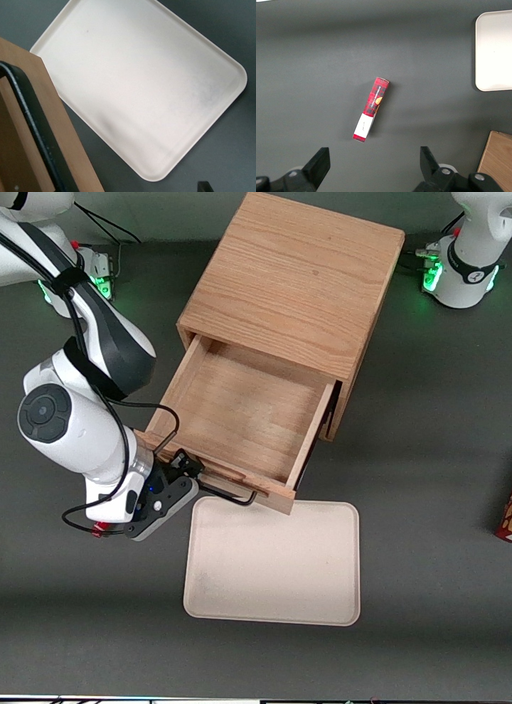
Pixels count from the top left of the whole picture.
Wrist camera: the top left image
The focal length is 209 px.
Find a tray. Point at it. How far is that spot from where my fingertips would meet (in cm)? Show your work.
Where the fingertips would meet: pixel (133, 185), depth ≈ 15.5 cm
Tray: pixel (139, 80), depth ≈ 40.7 cm
Ahead = object depth − fingertip depth = 40.7 − 15.5 = 25.2 cm
Right of the fingertips ≈ -0.4 cm
Down from the fingertips ≈ -11.7 cm
Distance = √(ahead² + right² + down²) = √(25.2² + (-0.4)² + (-11.7)²) = 27.8 cm
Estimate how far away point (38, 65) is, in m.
0.220
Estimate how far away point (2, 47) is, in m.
0.185
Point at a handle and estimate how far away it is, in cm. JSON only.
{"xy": [42, 146], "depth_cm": 12.1}
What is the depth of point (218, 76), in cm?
38.1
